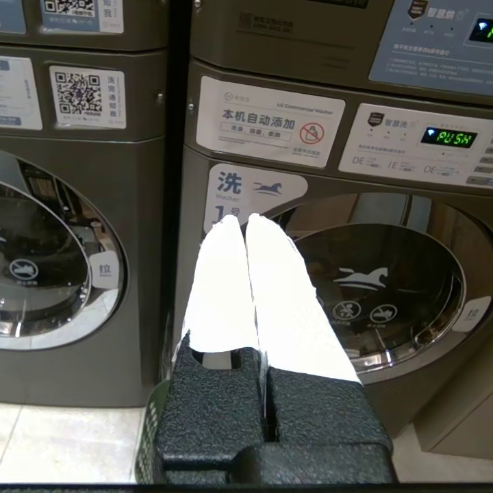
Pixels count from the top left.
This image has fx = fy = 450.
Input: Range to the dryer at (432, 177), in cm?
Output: 65.4 centimeters
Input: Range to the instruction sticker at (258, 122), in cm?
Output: 62.4 centimeters
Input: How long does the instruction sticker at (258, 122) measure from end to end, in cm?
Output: 19.3 centimeters
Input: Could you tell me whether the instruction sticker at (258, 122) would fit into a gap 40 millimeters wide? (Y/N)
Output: N
